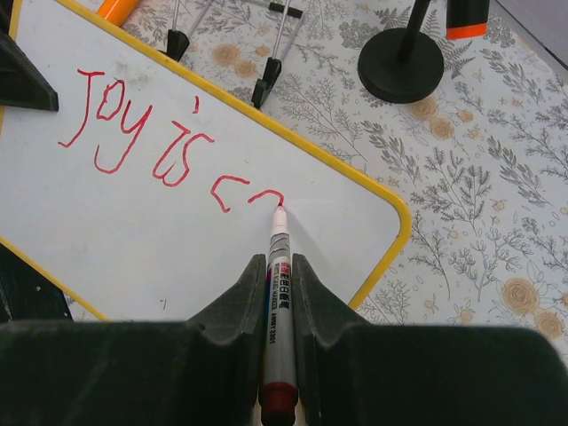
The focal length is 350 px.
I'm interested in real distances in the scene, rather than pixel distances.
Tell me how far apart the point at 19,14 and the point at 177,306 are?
8.96 inches

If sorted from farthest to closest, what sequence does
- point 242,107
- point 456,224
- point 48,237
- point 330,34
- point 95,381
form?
point 330,34
point 456,224
point 48,237
point 242,107
point 95,381

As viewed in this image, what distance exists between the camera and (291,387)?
0.265 ft

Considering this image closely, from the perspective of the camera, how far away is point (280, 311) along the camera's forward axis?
104 millimetres

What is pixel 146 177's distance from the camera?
0.766ft

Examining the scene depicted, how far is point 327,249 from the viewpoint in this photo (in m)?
0.202

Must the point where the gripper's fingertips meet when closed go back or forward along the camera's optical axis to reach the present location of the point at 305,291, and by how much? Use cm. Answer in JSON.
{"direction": "back", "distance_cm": 4.8}

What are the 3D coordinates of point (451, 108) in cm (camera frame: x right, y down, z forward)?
(22.3, -14.4, 46.1)

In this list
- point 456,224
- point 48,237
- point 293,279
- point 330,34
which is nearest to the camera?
point 293,279

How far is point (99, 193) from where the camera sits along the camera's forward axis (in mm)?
250

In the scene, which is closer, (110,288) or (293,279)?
(293,279)

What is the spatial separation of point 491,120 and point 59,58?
47.7 cm

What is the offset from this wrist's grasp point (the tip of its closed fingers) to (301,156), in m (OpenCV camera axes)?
(0.011, -0.053, 0.050)

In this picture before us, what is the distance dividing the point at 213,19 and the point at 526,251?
53.5 cm

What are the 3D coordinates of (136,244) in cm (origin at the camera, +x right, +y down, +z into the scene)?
(-10.6, 2.0, 24.9)

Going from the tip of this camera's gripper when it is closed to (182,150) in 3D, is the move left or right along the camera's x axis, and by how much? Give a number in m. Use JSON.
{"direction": "left", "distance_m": 0.063}

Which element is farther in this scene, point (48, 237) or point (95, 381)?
point (48, 237)

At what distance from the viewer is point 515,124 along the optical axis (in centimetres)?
44.9

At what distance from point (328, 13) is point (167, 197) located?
43.2 cm

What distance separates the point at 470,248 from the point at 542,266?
0.081 meters

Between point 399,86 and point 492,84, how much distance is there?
0.129 metres

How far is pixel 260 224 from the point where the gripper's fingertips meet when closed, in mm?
68

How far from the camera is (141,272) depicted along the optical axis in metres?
0.254

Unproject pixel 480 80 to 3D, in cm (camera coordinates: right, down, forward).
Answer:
(26.7, -18.6, 47.0)

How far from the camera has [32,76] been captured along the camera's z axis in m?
0.235

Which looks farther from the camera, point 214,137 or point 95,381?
point 214,137

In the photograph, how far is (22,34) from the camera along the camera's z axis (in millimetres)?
238
